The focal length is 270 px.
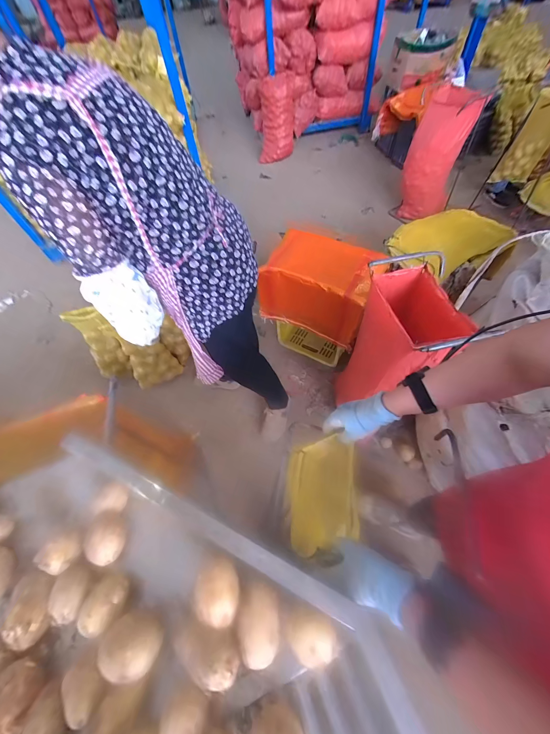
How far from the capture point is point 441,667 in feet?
0.934

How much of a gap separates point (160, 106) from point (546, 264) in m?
1.994

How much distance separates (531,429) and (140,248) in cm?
101.9

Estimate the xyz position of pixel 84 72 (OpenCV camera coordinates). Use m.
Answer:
(-0.335, -0.518, 0.477)

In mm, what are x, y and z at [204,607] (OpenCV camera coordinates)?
(-91, 308, 349)

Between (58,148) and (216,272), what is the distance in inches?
12.50

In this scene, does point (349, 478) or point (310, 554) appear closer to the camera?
point (310, 554)

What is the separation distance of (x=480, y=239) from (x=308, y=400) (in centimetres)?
97.9

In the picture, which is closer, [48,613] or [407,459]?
[48,613]

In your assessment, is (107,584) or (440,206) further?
(440,206)

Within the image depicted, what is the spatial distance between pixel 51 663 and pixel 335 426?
0.540 m

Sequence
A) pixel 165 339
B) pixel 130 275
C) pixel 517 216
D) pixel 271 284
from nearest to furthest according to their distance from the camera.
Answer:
pixel 130 275
pixel 271 284
pixel 165 339
pixel 517 216

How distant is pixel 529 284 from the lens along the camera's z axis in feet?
2.484

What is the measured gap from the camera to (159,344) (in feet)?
4.518

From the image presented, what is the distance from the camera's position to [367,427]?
18.82 inches

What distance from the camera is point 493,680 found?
0.260 meters

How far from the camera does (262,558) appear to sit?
0.373 m

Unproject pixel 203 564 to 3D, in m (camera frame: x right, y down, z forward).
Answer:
(-0.104, 0.288, 0.396)

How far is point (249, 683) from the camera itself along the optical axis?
1.111 feet

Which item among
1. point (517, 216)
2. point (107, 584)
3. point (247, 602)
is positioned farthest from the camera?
point (517, 216)

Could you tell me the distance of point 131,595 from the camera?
390 mm

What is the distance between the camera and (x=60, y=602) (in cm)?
37.7

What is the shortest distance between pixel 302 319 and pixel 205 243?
2.236 ft
